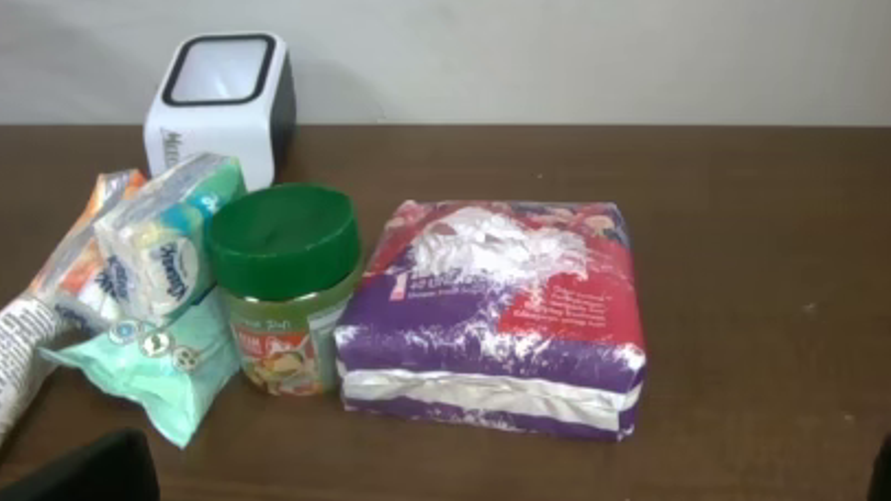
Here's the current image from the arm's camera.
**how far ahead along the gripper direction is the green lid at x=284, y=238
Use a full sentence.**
Only counting the approach direction, the green lid at x=284, y=238 is forward of the fingertip plane by 20.5 centimeters.

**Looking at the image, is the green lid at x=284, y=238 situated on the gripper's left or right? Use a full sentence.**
The side of the gripper that the green lid at x=284, y=238 is on is the left.

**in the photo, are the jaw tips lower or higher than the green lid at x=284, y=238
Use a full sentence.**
The jaw tips are lower in the photo.

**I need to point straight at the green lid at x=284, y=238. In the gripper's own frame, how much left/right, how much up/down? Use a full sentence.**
Aligning the claw with the green lid at x=284, y=238 in the tool frame takes 9.8 centimeters to the left and 7.1 centimeters down.

